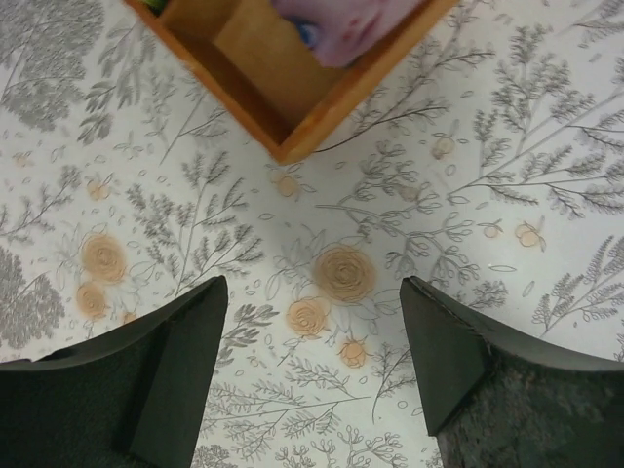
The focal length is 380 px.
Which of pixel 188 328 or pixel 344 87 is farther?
pixel 344 87

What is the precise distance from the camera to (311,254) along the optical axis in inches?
9.59

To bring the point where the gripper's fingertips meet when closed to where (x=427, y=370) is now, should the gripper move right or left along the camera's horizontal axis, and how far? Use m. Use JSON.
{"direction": "right", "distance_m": 0.035}

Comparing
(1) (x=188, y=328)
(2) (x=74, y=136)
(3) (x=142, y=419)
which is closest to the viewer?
(3) (x=142, y=419)

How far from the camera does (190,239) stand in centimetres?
26.2

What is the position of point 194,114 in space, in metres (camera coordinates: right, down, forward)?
(-0.076, -0.077, 0.238)

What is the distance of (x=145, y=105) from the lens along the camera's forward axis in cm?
24.4

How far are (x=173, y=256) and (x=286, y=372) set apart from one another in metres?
0.12

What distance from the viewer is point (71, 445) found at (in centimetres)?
6.1

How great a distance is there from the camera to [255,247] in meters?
0.25

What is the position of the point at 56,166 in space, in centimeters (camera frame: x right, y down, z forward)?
(-18.8, -5.2, 27.4)

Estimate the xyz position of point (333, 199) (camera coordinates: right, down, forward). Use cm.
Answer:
(1.1, -2.4, 23.0)

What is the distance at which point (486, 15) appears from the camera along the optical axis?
0.19 m

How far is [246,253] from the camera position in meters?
0.25

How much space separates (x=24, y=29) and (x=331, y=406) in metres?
0.33

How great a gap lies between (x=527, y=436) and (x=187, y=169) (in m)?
0.23

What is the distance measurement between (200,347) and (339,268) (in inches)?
5.36

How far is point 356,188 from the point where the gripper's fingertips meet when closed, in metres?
0.09

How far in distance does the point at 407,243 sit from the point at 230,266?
0.12 meters

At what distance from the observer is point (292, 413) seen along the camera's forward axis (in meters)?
0.28

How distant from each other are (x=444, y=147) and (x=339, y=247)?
0.08 meters

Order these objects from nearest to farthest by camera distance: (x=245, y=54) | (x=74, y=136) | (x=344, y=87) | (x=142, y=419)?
1. (x=142, y=419)
2. (x=344, y=87)
3. (x=245, y=54)
4. (x=74, y=136)

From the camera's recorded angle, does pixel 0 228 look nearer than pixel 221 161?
No

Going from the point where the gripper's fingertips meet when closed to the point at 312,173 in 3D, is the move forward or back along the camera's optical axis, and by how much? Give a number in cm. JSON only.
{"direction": "forward", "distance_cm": 8.0}

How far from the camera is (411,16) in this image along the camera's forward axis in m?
0.15

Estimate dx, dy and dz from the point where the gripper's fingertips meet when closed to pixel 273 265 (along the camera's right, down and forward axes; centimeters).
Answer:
(-2.7, -0.1, 10.3)

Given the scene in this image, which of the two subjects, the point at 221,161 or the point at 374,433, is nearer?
the point at 221,161
